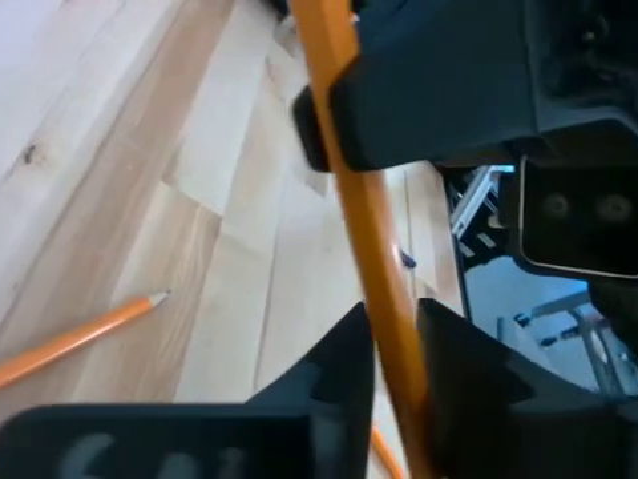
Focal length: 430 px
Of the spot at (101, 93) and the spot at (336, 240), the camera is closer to the spot at (101, 93).
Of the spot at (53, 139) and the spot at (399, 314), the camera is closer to the spot at (399, 314).
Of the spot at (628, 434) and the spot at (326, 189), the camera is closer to the spot at (628, 434).
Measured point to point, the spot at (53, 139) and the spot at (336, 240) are 0.211 m apart.
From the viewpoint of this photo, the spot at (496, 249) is 0.749 m away.
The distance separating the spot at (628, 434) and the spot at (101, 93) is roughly 0.286 m.
